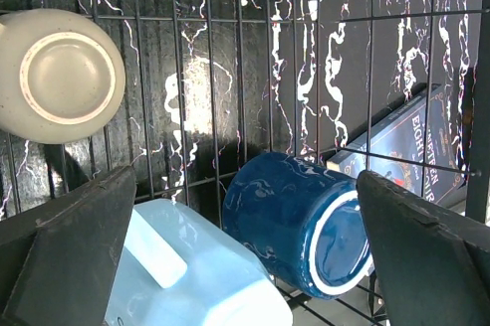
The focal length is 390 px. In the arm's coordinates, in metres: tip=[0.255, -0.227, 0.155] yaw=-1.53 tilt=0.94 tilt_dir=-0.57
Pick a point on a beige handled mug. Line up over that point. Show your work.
Beige handled mug: pixel (47, 77)
Spot straight below the gripper: (117, 128)
Error right in the picture: about -0.056 m
Error up in the picture: about 0.037 m
Picture right, in the arm's axes = (cos(yaw), sin(yaw)) = (cos(-1.53), sin(-1.53)) = (0.041, -0.999)
Picture up, in the arm's axes = (-sin(yaw), cos(yaw)) = (0.999, 0.041)
Move = error right * picture right + error up * picture up = -0.056 * (0.041, -0.999) + 0.037 * (0.999, 0.041) = (0.035, 0.057) m
Target = tip + move = (0.255, -0.227) + (0.035, 0.057) = (0.290, -0.170) m
Distance to move = sqrt(0.035^2 + 0.057^2) = 0.067 m
Lined up before moving (within 0.02 m)? 0.067 >= 0.02, so no
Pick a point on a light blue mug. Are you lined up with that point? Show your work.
Light blue mug: pixel (196, 300)
Spot straight below the gripper: (117, 128)
Error right in the picture: about -0.010 m (measured parallel to the ground, though from here the point appears right of the landing spot)
Error up in the picture: about -0.060 m
Picture right, in the arm's axes = (cos(yaw), sin(yaw)) = (cos(-1.53), sin(-1.53)) = (0.041, -0.999)
Picture up, in the arm's axes = (-sin(yaw), cos(yaw)) = (0.999, 0.041)
Move = error right * picture right + error up * picture up = -0.010 * (0.041, -0.999) + (-0.060) * (0.999, 0.041) = (-0.060, 0.008) m
Target = tip + move = (0.255, -0.227) + (-0.060, 0.008) = (0.195, -0.219) m
Distance to move = sqrt((-0.060)^2 + 0.008^2) = 0.061 m
Lined up (within 0.02 m)? 0.061 >= 0.02, so no
